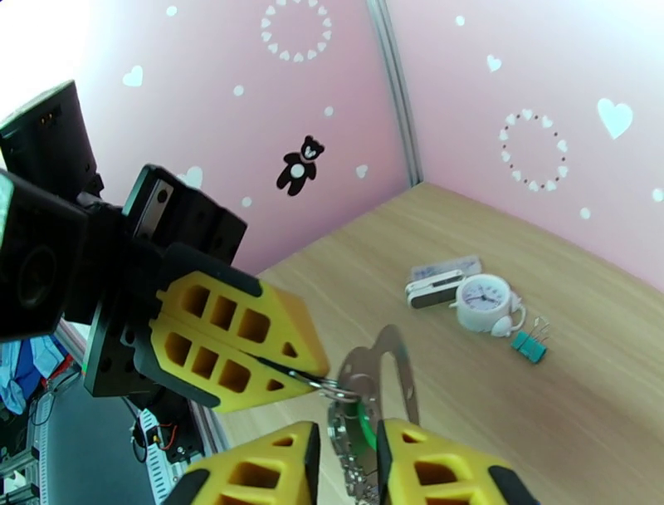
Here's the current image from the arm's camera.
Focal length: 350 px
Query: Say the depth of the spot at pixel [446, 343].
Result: 493 millimetres
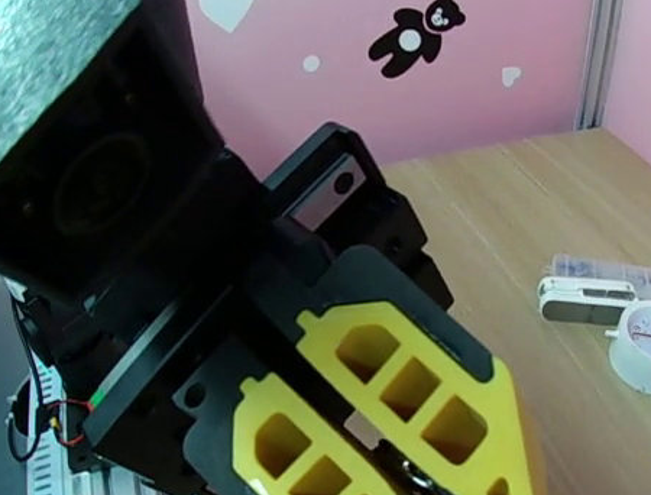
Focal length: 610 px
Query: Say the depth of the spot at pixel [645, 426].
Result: 462 millimetres
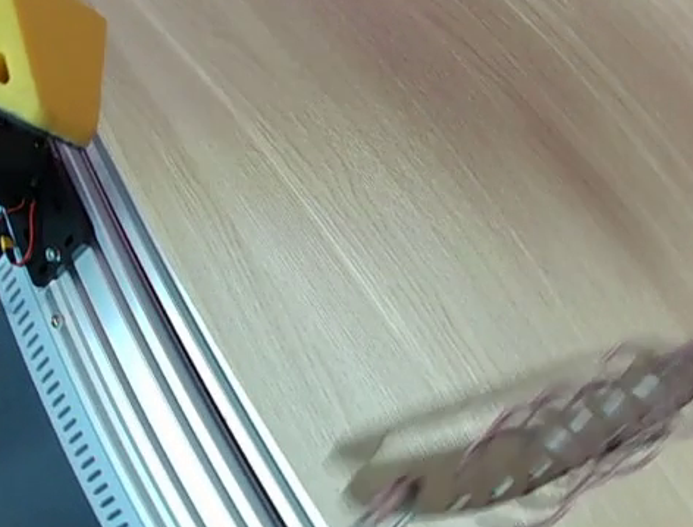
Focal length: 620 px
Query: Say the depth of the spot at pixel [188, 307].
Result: 389 millimetres
